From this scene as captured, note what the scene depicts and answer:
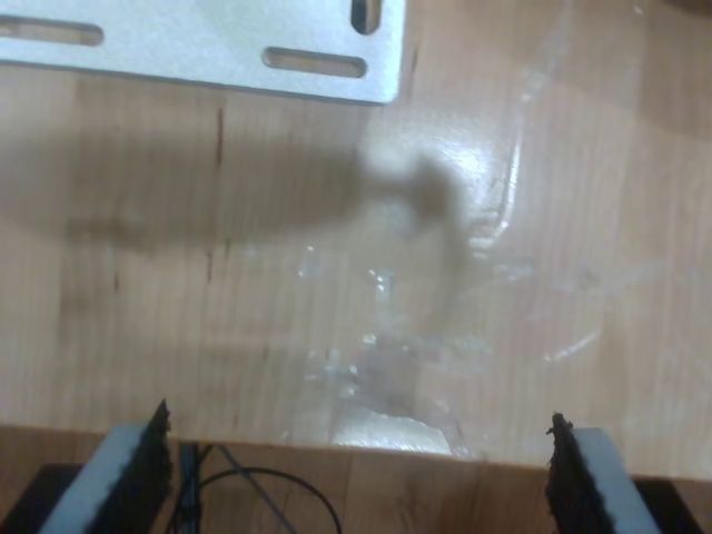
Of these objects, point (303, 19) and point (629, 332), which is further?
point (629, 332)

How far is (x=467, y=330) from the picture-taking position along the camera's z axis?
0.736ft

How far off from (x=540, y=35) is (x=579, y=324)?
95 millimetres

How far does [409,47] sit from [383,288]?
76 mm

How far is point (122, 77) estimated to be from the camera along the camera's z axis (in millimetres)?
202

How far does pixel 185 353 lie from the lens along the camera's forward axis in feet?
0.70

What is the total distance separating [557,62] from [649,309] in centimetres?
8.8

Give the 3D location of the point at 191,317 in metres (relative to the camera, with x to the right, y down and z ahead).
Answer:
(-0.054, 0.017, 0.213)

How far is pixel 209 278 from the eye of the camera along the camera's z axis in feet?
0.70

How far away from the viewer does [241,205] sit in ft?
0.69

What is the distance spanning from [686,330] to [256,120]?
160mm

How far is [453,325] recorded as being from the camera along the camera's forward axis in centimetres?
22.4

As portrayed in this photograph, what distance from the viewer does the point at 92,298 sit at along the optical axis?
0.686ft

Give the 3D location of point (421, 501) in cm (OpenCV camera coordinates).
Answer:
(6.3, 26.2, 75.5)

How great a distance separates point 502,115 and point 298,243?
0.251 feet

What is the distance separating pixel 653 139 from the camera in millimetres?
223

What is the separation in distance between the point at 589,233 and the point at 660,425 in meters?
0.07

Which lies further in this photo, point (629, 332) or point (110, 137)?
point (629, 332)

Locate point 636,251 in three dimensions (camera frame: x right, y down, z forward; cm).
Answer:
(9.1, -0.4, 22.8)

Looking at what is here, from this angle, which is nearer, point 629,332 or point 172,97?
point 172,97

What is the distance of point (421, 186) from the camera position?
0.710 ft
